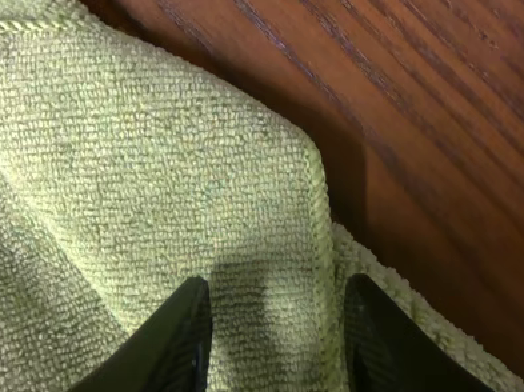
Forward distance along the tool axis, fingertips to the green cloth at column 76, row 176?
~0.011 m.
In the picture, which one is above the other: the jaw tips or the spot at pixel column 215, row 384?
The jaw tips.
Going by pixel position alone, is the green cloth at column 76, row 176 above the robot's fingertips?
Yes.
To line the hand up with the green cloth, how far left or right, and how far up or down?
0.043 m to the left, 0.027 m up.
